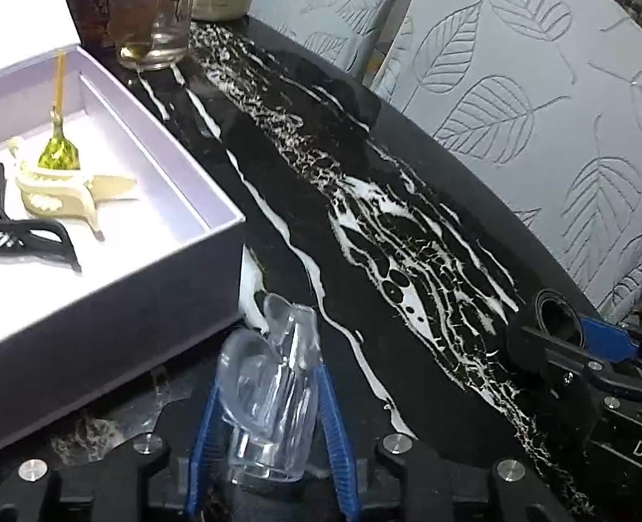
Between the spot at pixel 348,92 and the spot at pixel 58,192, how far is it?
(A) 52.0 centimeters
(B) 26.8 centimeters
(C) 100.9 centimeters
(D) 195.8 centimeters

(B)

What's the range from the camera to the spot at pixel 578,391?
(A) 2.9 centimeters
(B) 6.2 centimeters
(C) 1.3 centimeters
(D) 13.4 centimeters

(D)

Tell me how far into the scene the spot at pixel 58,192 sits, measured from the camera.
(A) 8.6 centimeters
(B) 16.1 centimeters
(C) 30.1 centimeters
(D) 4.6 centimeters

(B)

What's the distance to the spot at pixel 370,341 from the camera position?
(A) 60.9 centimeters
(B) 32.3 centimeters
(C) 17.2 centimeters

(C)

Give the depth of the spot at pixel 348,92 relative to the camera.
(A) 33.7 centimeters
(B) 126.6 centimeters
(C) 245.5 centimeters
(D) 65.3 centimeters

(A)

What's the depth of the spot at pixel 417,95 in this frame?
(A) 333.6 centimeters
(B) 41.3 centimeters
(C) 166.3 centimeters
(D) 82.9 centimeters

(B)

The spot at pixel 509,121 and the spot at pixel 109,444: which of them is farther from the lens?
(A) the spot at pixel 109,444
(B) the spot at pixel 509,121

(B)

